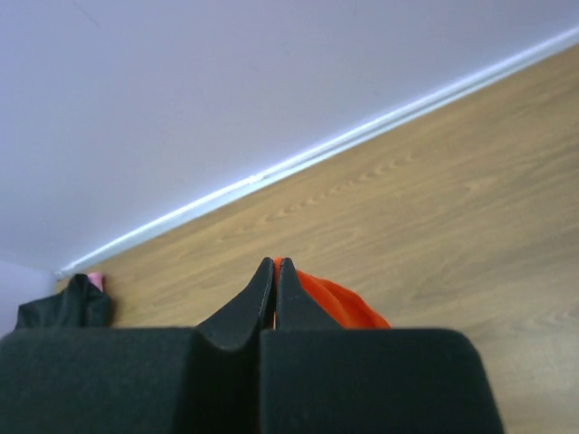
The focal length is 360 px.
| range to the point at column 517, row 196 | 39.0 centimeters |
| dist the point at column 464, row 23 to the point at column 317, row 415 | 50.5 centimeters |
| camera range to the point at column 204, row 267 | 60.1 centimeters |
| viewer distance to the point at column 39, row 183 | 58.9 centimeters |
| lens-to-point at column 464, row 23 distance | 41.8 centimeters |
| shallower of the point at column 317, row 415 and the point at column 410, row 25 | The point at column 317, row 415 |
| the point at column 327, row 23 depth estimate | 40.3 centimeters |
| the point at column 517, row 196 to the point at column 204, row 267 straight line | 46.3 centimeters |
